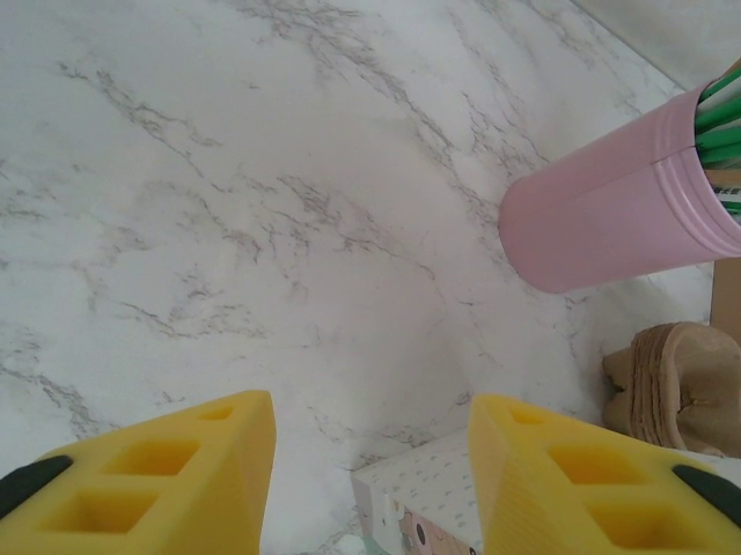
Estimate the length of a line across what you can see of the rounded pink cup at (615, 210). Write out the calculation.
Physical span ≈ 9.5 cm
Edges: (598, 140), (631, 275)
Span in the image = √((631 - 598)² + (275 - 140)²) = 139 px
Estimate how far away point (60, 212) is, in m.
0.248
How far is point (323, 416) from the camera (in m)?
0.285
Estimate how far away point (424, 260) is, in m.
0.337
